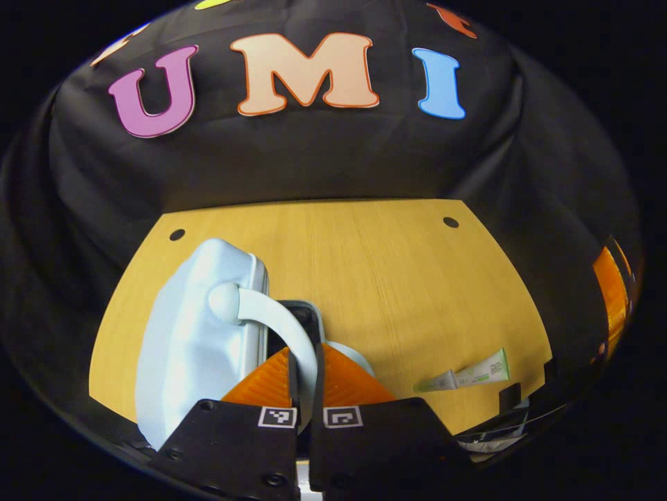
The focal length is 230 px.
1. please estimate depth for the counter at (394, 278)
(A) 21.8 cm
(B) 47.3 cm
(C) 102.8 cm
B
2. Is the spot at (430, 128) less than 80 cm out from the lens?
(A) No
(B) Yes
B
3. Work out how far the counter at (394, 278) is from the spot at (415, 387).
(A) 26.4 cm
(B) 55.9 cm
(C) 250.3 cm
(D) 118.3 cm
A
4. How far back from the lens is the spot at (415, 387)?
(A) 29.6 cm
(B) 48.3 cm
A
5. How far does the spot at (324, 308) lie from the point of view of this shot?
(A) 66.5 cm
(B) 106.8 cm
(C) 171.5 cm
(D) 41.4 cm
D
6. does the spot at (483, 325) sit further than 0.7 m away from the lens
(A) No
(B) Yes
A
